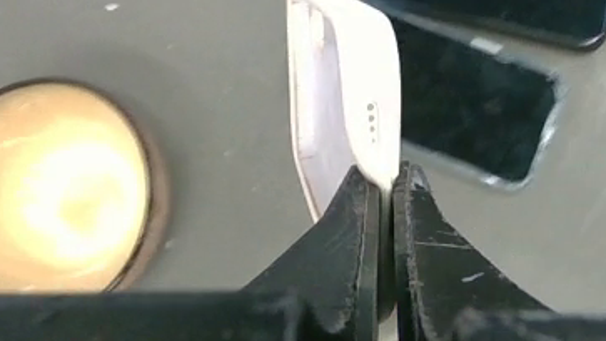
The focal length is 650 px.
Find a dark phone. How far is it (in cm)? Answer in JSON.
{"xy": [479, 109], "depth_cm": 37.8}
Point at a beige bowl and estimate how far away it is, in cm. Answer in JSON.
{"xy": [40, 198], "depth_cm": 38.2}
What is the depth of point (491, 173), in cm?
36.9
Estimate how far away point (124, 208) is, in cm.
38.3
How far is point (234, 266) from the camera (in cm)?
38.0
